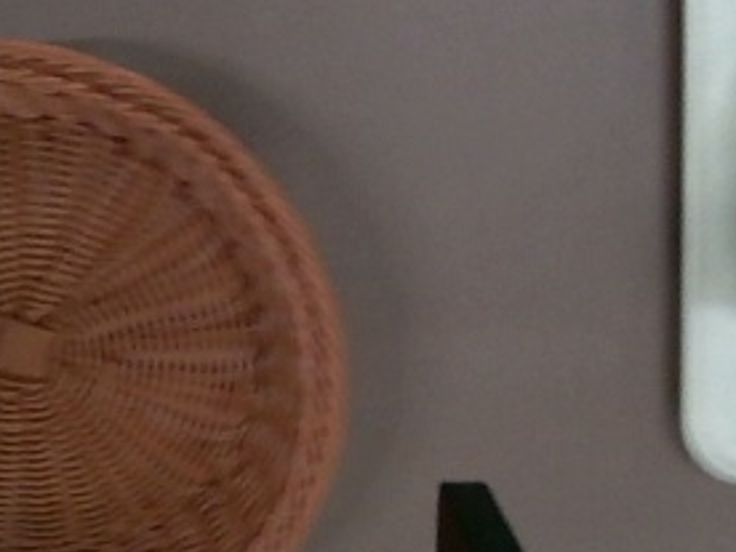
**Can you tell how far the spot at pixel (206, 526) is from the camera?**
The spot at pixel (206, 526) sits about 49.5 cm away.

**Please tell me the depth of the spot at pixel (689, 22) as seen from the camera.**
Roughly 45.8 cm.

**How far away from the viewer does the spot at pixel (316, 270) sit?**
Close to 43.2 cm.

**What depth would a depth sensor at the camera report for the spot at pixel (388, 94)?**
Maybe 46.5 cm.

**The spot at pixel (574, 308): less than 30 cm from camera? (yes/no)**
no

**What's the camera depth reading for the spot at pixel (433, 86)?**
That's 46.5 cm.

